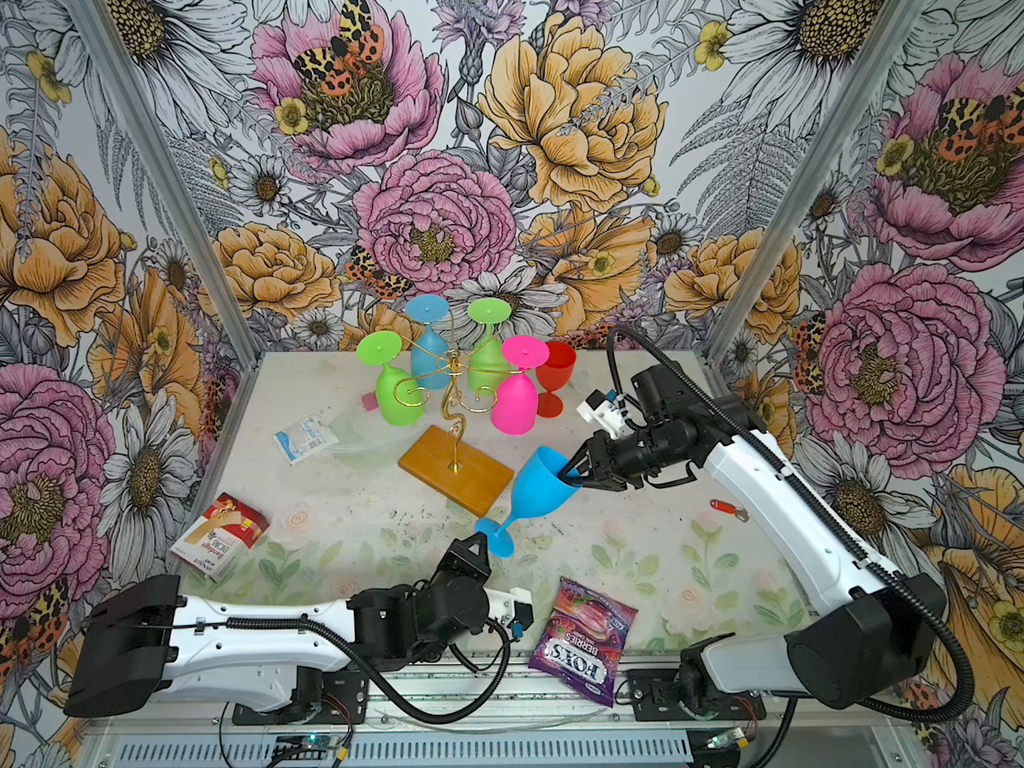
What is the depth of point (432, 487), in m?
0.991
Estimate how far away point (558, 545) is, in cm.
92.4
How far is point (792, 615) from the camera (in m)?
0.843
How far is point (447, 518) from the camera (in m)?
0.955
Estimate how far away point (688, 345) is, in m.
1.286
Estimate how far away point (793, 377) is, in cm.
100.0
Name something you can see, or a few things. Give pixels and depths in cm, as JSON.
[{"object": "red wine glass", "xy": [556, 373], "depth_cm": 104.2}]
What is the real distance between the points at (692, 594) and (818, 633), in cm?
45.7
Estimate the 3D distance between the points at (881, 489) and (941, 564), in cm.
13.3
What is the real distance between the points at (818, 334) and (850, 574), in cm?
66.8
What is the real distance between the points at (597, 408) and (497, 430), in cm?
20.4
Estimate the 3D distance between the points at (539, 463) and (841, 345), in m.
0.631
